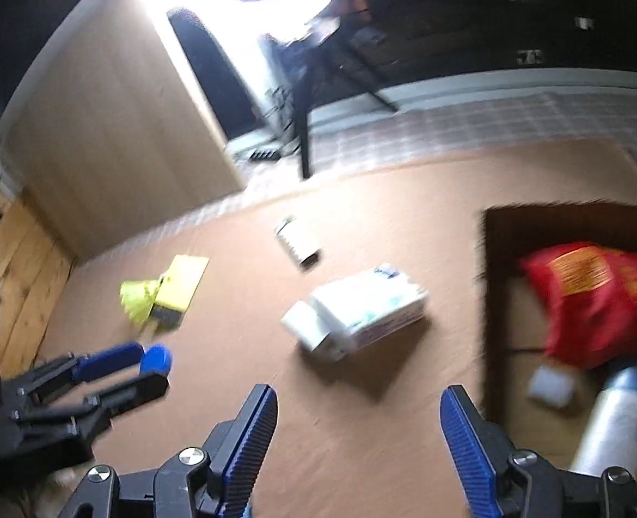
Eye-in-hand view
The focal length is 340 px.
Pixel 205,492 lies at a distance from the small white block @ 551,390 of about 213 millimeters.
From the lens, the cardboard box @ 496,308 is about 232 millimeters away.
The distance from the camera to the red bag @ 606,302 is 151 millimeters.
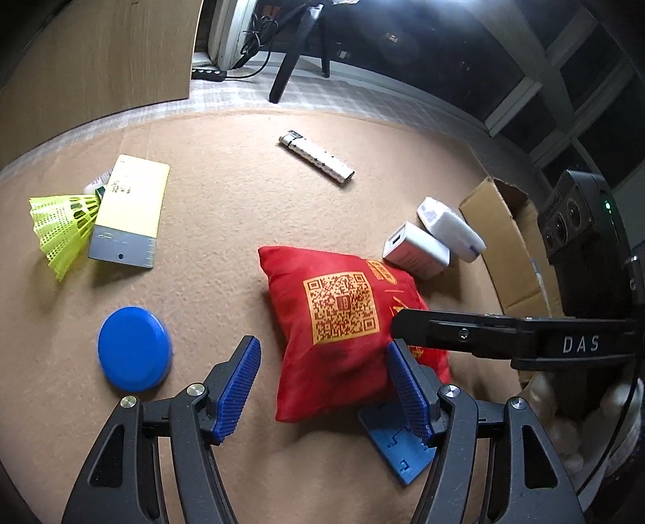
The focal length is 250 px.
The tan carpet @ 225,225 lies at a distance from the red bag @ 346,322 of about 113 millimeters.
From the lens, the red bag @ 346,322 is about 120 millimeters away.
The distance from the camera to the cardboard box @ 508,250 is 226 millimeters.
